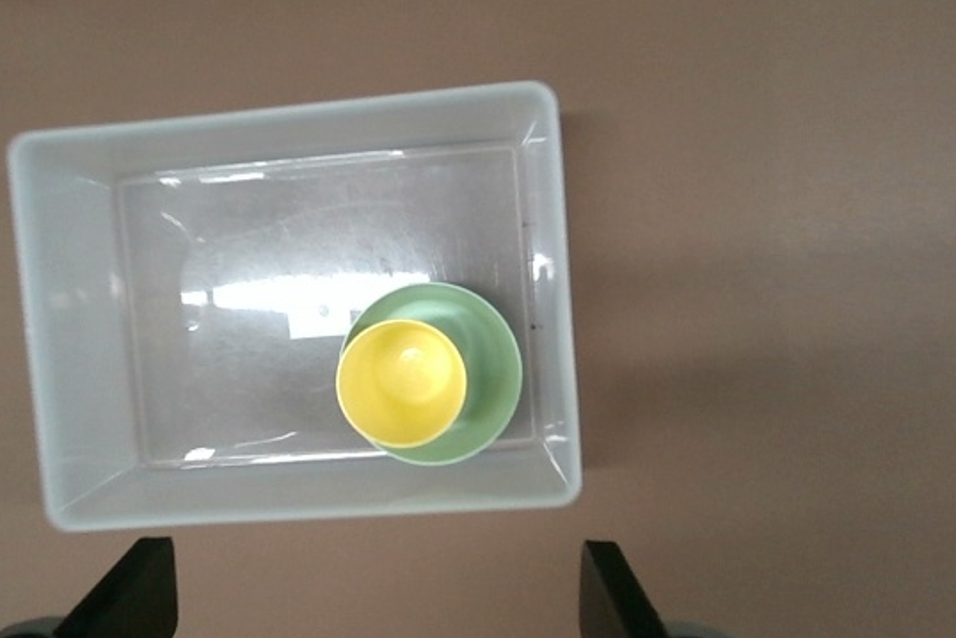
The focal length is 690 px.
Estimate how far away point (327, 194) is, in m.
0.489
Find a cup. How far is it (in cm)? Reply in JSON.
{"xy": [400, 382], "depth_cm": 42.3}
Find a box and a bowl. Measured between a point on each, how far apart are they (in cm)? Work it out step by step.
Box: pixel (70, 333), depth ≈ 45.0 cm
Bowl: pixel (491, 368), depth ≈ 44.5 cm
Gap in the image plane ≈ 27.7 cm
Depth gap = 45.0 − 44.5 = 0.5 cm
Distance = √(gap in the image plane² + depth gap²) = √(27.7² + 0.5²) = 27.7 cm
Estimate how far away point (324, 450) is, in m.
0.502
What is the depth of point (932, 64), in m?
0.460
